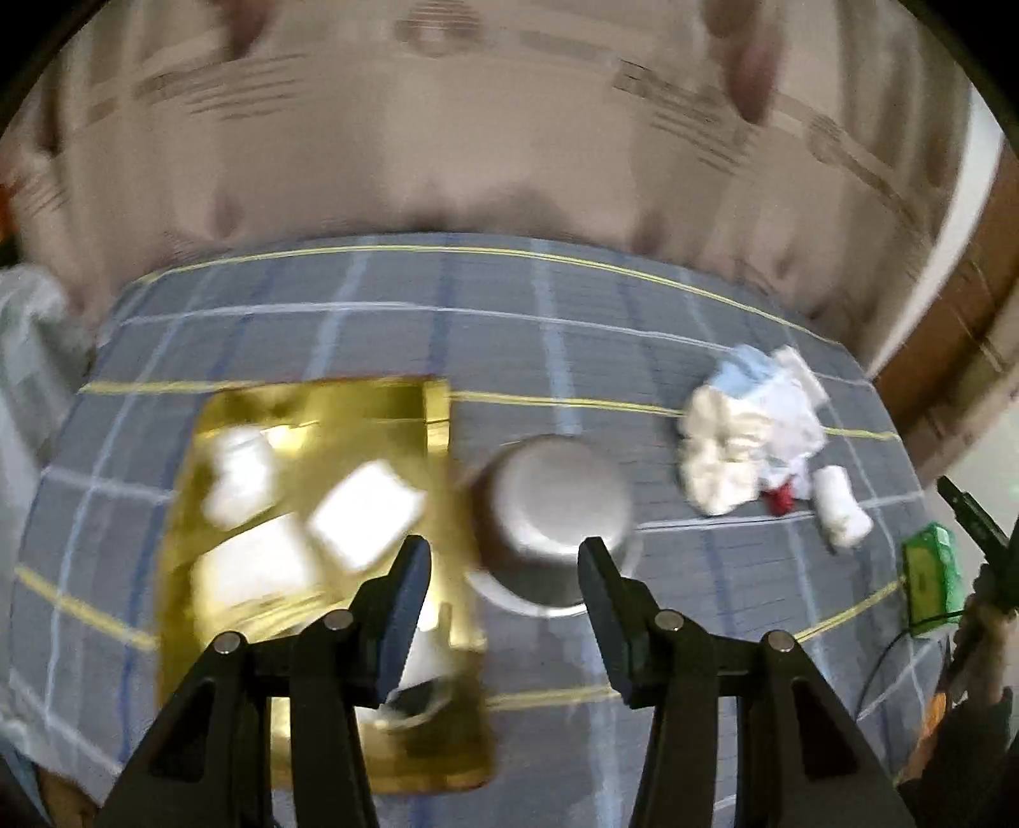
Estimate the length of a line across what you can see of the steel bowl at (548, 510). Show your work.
Physical size ≈ 11.2 cm
Edge pixels: (553, 435), (556, 616)
Size in the image = √((556 − 553)² + (616 − 435)²) = 181 px
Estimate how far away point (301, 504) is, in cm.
23.0
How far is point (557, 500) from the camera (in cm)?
21.7
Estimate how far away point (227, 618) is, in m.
0.146
